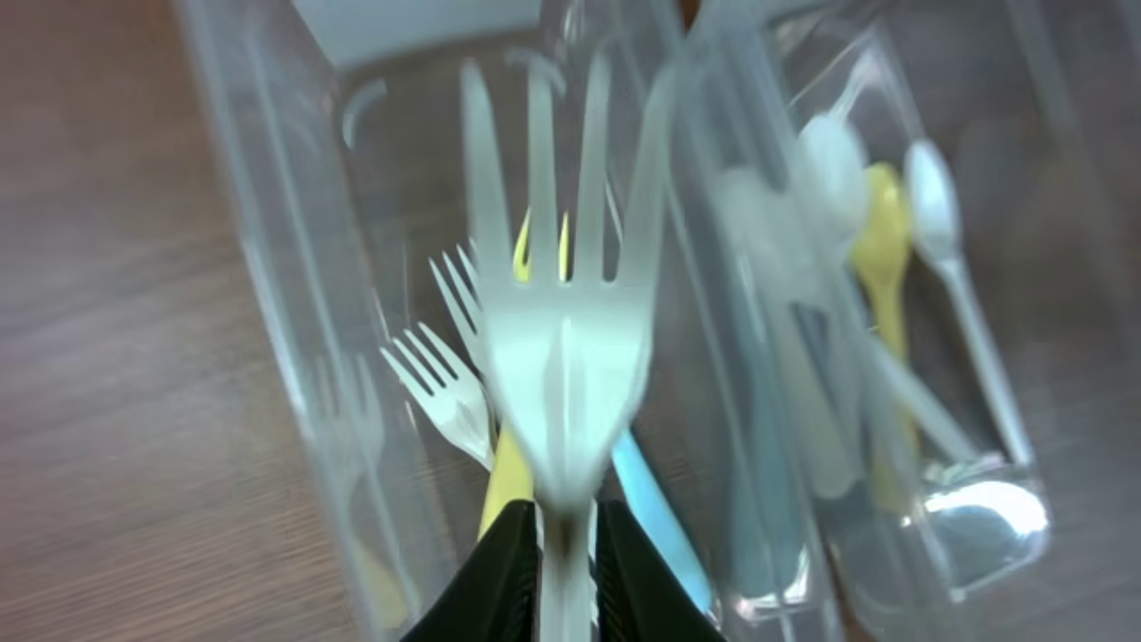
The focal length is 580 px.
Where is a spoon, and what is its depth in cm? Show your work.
Pixel: (929, 175)
Edge pixels: (914, 142), (993, 416)
Span in the image = √((993 − 914)² + (416 − 142)²) = 285 px
True span ≈ 14.4 cm
Distance = focal length × true span / span in the image = 580 × 14.4 / 285 = 29.3 cm
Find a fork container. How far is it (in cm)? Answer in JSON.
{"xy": [330, 74], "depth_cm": 25.6}
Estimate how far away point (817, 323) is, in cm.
27.9
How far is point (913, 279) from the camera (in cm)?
28.5
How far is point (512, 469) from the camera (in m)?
0.256
